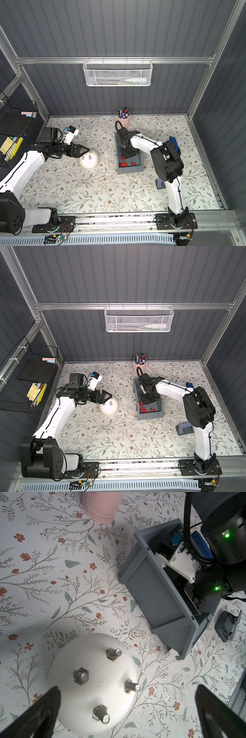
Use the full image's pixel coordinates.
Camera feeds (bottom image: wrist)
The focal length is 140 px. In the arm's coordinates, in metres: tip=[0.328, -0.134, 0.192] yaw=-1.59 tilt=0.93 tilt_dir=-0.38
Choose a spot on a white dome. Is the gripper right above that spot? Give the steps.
White dome: pixel (70, 662)
Where the gripper would land: (102, 686)
Gap right in the picture ≈ -0.033 m
Gap up in the picture ≈ 0.022 m
Picture right, in the arm's axes = (cos(yaw), sin(yaw)) = (cos(-1.59), sin(-1.59)) = (-0.019, -1.000)
Picture up, in the arm's axes = (-sin(yaw), cos(yaw)) = (1.000, -0.019)
Move = gap right × picture right + gap up × picture up = -0.033 × (-0.019, -1.000) + 0.022 × (1.000, -0.019) = (0.023, 0.033) m
New position = tip + move = (0.328, -0.134) + (0.023, 0.033) = (0.351, -0.101) m
Length of the move = √(0.023² + 0.033²) = 0.040 m
Lined up (within 0.02 m)? 0.040 ≥ 0.02, so no
